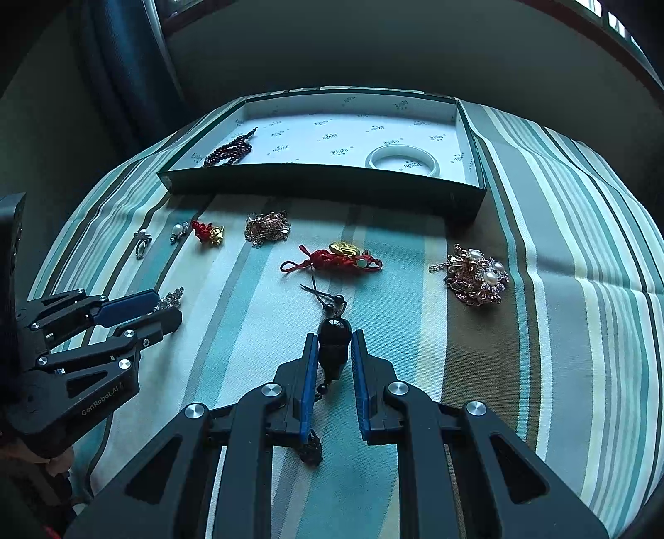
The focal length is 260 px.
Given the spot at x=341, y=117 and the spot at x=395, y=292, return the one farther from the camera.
the spot at x=341, y=117
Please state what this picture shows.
The picture shows dark robotic grippers over a striped cloth on which several pieces of jewelry and a shallow box are arranged.
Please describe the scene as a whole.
A surface covered with a striped cloth in teal, white, grey and brown holds assorted jewelry, including a red corded piece and clustered metallic items. Behind these is a shallow dark-edged box with a light patterned interior, containing a dark beaded item and a pale ring-shaped object. Black gripper jaws reach in from the bottom, and another black gripper is visible at the left.
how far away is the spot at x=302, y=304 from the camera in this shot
15.4 centimeters
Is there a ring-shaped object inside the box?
Yes, a pale ring-shaped object lies inside the box.
